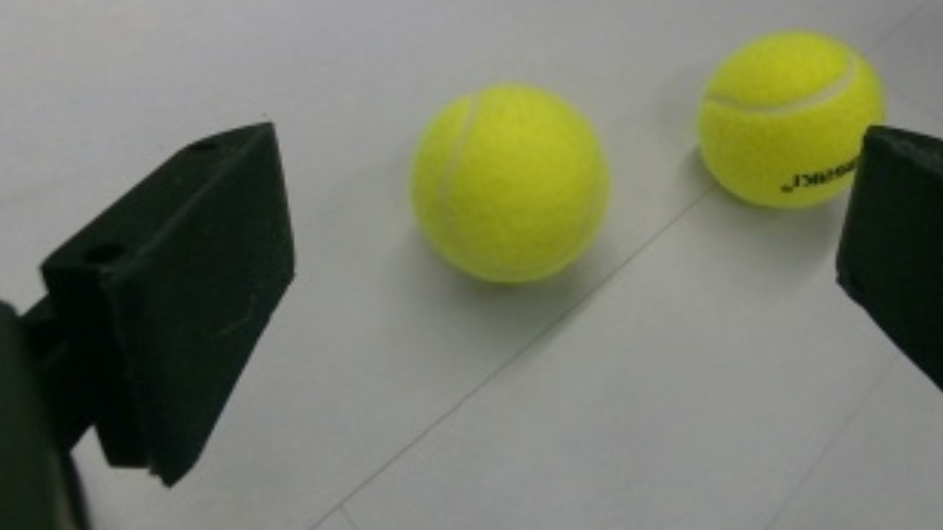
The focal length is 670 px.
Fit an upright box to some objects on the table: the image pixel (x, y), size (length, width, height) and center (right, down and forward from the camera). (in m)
1. yellow tennis ball: [509, 182]; [0.059, 0.048, 0.063]; [0.011, -0.018, 0.220] m

